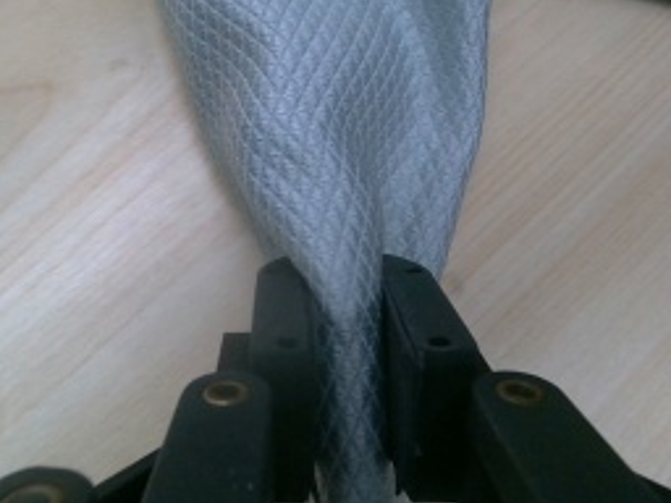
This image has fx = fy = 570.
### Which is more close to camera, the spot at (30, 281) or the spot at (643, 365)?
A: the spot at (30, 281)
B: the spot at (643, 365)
A

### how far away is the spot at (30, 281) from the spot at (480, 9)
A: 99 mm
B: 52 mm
A

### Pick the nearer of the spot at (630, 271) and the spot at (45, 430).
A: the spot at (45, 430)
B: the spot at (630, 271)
A

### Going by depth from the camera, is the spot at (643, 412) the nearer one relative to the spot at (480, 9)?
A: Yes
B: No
B

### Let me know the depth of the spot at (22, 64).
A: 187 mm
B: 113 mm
B

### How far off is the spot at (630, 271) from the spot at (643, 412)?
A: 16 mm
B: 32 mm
B

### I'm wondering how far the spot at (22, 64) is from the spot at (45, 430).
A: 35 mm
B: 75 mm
B

